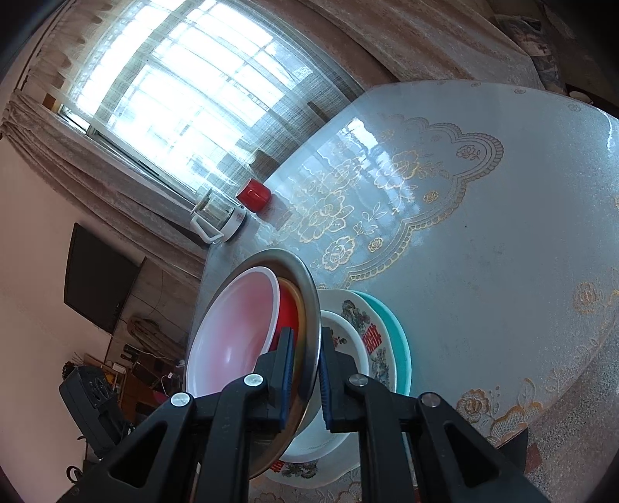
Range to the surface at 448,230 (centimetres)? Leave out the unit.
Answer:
21.2
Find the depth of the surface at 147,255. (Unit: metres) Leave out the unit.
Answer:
1.185
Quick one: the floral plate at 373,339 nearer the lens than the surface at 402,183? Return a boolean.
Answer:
true
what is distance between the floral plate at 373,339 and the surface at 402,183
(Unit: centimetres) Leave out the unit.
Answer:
23.7
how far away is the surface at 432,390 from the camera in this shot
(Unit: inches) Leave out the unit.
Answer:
5.8
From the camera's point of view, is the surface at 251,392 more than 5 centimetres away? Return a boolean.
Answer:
true
